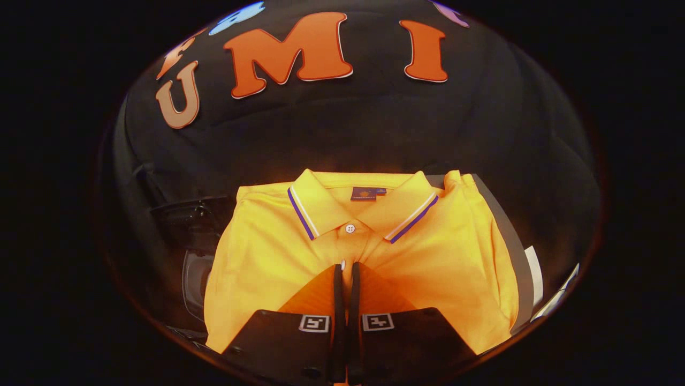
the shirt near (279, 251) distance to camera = 17cm
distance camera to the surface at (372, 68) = 39cm
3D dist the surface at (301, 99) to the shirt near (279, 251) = 53cm
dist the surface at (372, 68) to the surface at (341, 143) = 34cm
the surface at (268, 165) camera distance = 66cm
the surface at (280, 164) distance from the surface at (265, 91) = 35cm
